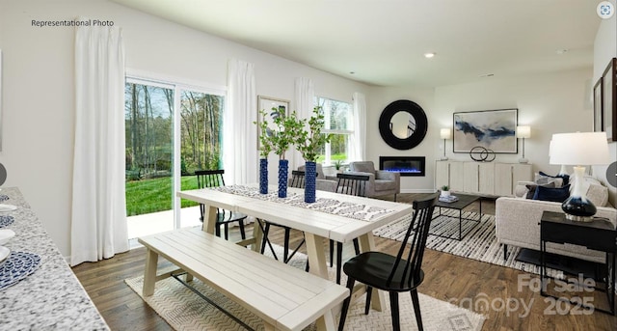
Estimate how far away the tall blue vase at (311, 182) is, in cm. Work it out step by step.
Opposite edges: (310, 161), (310, 203)
Actual size: about 32.3 cm
Size in the image = 203 - 161 = 42 px
Focal length: about 300 px
Distance from the camera = focal length * actual size / size in the image = 300 * 32.3 / 42 = 230.7 cm
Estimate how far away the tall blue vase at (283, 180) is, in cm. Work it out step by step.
Opposite edges: (283, 159), (282, 198)
Actual size: about 32.6 cm
Size in the image = sqrt((283 - 282)^2 + (198 - 159)^2) = 39 px
Distance from the camera = focal length * actual size / size in the image = 300 * 32.6 / 39 = 250.8 cm
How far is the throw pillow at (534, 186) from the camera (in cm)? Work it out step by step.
Opposite edges: (525, 186), (555, 185)
Actual size: about 39.0 cm
Size in the image = sqrt((555 - 525)^2 + (186 - 185)^2) = 30 px
Distance from the camera = focal length * actual size / size in the image = 300 * 39.0 / 30 = 390.0 cm
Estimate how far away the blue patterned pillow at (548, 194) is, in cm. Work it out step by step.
Opposite edges: (533, 194), (569, 193)
Actual size: about 38.9 cm
Size in the image = sqrt((569 - 533)^2 + (194 - 193)^2) = 36 px
Distance from the camera = focal length * actual size / size in the image = 300 * 38.9 / 36 = 324.2 cm
